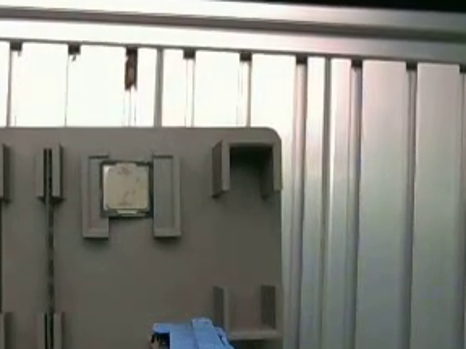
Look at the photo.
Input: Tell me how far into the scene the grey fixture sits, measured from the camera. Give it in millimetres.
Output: 431
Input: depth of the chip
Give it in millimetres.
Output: 425
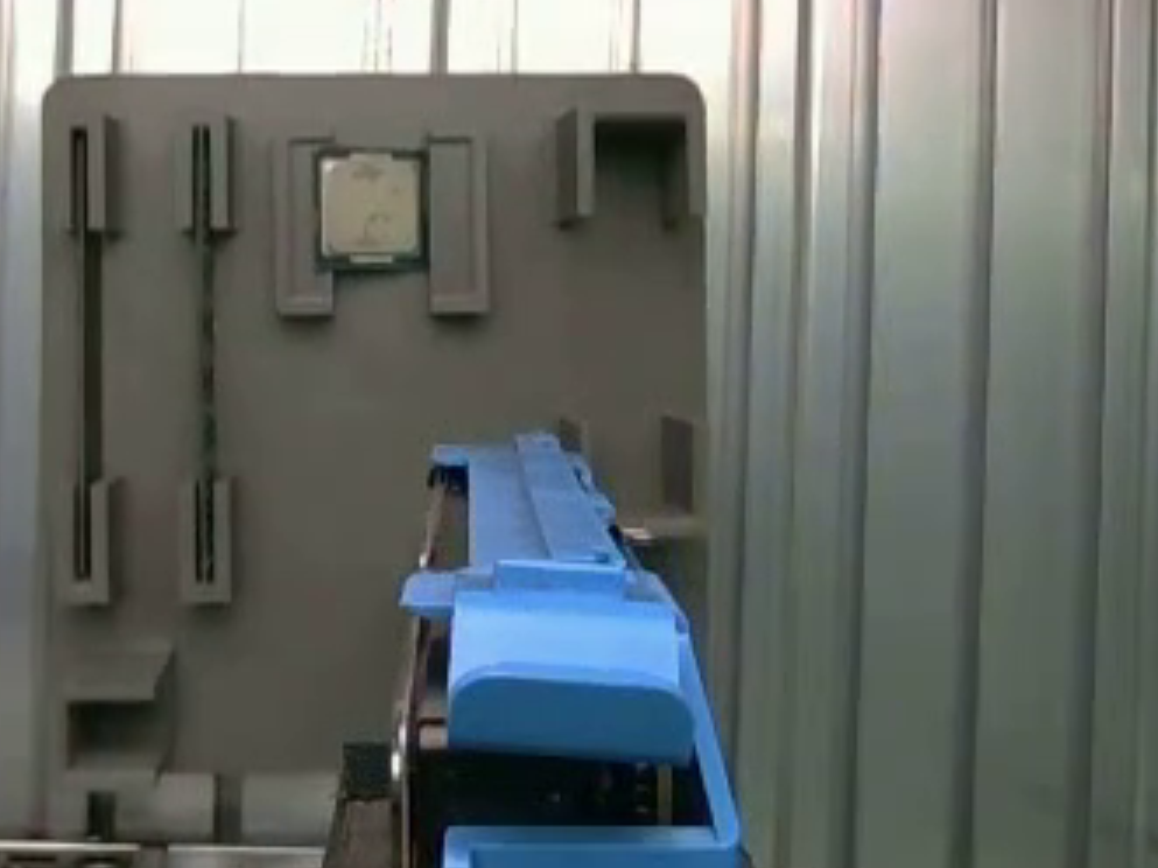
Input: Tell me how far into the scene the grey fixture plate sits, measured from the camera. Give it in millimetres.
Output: 435
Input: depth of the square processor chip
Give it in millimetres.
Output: 429
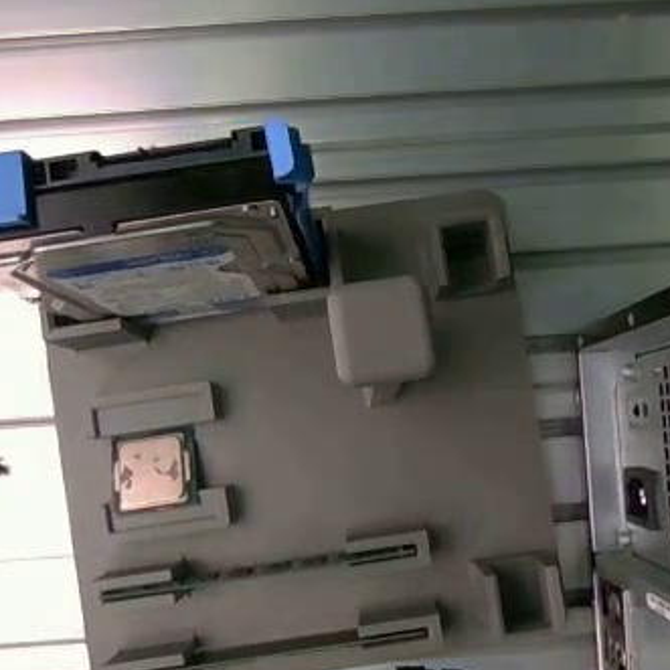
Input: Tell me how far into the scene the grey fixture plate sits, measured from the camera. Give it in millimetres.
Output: 363
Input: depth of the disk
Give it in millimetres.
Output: 244
